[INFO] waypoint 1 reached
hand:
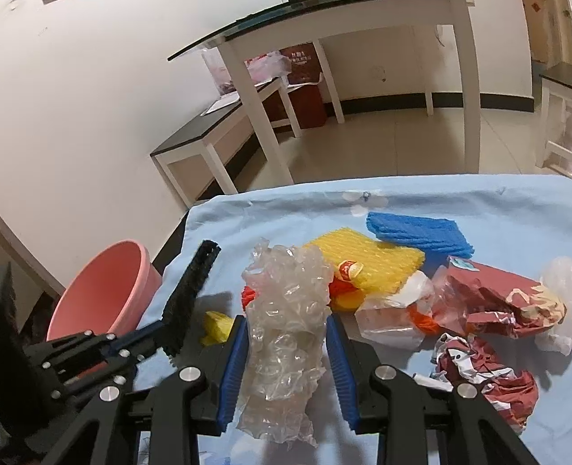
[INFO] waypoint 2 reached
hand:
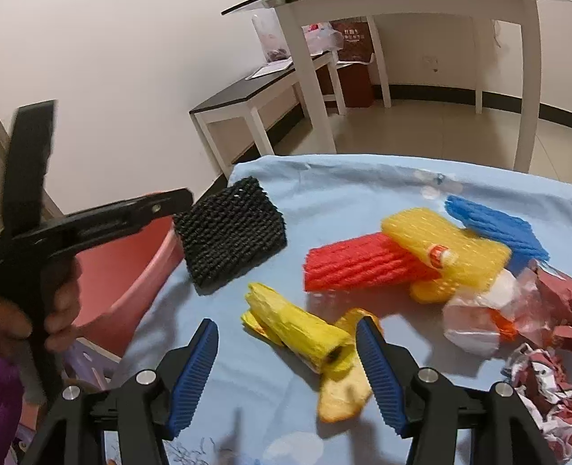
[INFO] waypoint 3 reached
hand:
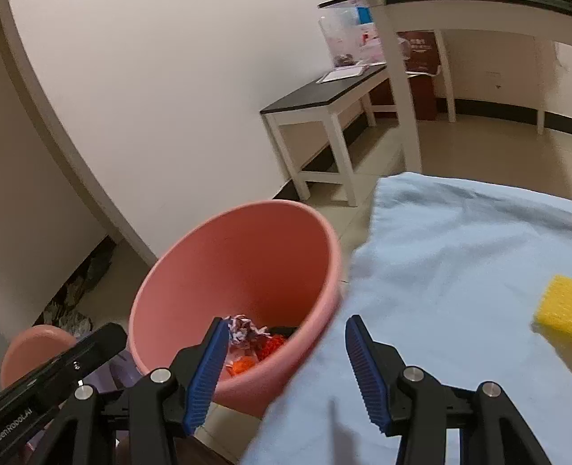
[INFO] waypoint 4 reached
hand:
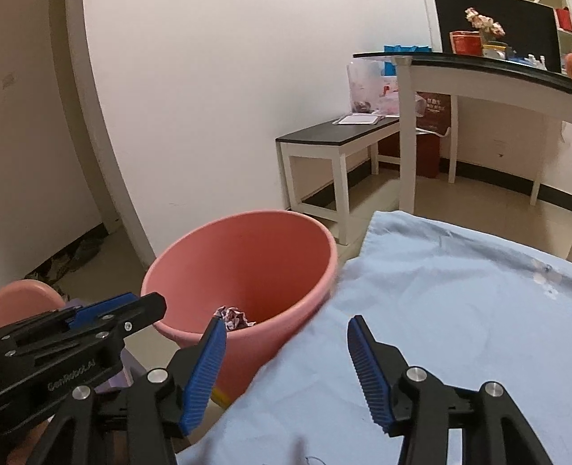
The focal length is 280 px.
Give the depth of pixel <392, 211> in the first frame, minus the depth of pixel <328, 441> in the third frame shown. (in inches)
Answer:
5.2 inches
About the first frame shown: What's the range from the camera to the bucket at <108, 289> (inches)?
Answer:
15.6 inches
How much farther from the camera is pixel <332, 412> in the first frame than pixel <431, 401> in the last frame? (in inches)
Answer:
3.8 inches
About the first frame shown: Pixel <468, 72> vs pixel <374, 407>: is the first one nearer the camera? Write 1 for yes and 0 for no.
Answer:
0
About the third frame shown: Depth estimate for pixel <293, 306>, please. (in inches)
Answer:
14.5 inches
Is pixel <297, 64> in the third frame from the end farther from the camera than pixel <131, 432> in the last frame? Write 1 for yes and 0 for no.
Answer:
1
